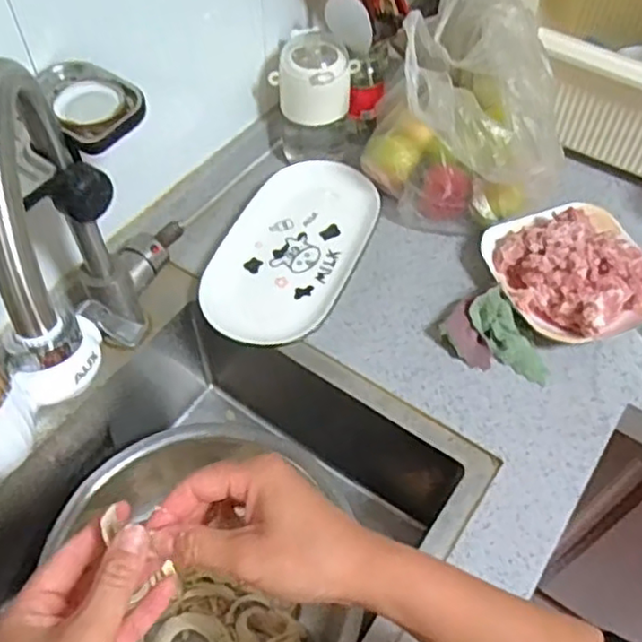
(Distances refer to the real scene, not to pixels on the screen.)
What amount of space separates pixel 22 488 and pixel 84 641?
1.230 ft

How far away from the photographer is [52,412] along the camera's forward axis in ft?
2.166

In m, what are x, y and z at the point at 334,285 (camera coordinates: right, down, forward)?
(0.015, -0.040, 0.752)

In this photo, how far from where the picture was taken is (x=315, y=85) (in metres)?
0.756

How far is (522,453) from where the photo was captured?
2.103 ft

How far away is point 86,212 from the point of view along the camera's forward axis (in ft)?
1.785

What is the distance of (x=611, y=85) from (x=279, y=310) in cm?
46.3

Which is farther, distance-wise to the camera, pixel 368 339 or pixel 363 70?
pixel 363 70

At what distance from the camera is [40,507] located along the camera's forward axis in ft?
2.292

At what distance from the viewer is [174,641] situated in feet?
2.268

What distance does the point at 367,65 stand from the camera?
80.3 centimetres

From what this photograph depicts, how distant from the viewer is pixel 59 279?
69.3cm

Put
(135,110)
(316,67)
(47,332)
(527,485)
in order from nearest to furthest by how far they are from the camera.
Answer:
(47,332)
(135,110)
(527,485)
(316,67)

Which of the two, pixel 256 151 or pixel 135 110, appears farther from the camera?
pixel 256 151

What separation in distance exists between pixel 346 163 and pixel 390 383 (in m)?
0.316

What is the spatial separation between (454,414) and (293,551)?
346 mm

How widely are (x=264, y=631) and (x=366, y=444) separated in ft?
0.763

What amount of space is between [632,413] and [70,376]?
55.8 cm

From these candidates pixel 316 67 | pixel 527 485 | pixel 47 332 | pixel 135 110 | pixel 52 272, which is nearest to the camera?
pixel 47 332

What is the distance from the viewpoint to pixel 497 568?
581 mm

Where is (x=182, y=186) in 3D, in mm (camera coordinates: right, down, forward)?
(-166, -160, 794)

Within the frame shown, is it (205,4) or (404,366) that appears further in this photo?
(205,4)

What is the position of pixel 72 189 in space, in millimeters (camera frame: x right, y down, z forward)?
(-197, -104, 525)
